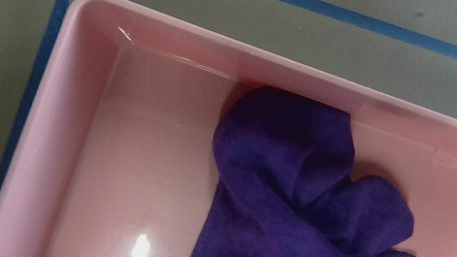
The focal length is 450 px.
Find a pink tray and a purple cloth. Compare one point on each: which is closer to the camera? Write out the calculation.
Pink tray: at (105, 199), depth ≈ 31.7 cm
Purple cloth: at (290, 228), depth ≈ 27.9 cm
Compare the depths: 27.9 < 31.7
Answer: purple cloth
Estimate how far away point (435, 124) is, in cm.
25.6
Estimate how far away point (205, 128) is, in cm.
32.9
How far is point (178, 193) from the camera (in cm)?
32.4
